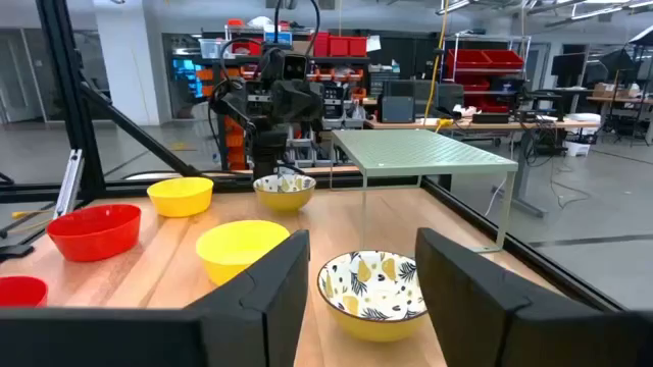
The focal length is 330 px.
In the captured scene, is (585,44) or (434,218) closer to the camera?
(434,218)

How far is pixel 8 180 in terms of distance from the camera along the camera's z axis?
27.82 inches

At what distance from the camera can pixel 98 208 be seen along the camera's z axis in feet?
1.740

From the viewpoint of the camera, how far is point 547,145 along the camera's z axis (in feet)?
11.183

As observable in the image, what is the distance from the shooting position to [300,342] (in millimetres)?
322

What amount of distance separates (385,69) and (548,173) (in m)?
2.308

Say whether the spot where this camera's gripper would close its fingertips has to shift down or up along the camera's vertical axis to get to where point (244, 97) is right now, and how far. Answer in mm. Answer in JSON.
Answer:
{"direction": "up", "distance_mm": 163}

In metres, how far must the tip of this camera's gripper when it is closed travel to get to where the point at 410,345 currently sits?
0.259

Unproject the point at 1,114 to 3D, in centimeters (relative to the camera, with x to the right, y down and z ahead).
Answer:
(-452.7, -98.1, 454.6)

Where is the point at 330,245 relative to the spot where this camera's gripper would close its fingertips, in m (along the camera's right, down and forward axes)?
(-0.006, 0.075, 0.403)

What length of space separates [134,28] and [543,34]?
5575 mm

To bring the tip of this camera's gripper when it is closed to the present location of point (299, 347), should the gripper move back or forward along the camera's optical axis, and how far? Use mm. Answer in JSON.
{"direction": "forward", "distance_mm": 207}

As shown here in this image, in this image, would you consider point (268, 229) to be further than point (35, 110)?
No

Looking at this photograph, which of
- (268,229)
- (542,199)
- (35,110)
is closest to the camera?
(268,229)

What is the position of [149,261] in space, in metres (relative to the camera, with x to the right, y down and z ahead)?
(-0.252, 0.108, 0.464)

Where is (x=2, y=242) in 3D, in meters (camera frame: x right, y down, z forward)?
(-0.504, 0.088, 0.508)

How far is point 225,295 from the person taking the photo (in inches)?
2.45

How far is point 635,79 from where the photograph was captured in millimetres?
4156

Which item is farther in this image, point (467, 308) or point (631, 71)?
point (631, 71)

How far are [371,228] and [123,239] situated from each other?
15.14 inches

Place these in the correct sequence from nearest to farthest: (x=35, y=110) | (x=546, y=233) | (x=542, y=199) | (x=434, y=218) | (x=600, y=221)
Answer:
(x=434, y=218)
(x=546, y=233)
(x=600, y=221)
(x=542, y=199)
(x=35, y=110)

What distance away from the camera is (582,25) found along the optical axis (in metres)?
4.303

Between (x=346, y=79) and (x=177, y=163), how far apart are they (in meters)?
1.747

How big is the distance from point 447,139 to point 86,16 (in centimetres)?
565.4

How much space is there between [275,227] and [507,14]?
5.228 m

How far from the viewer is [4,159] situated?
3479 millimetres

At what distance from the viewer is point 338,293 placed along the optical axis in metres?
0.357
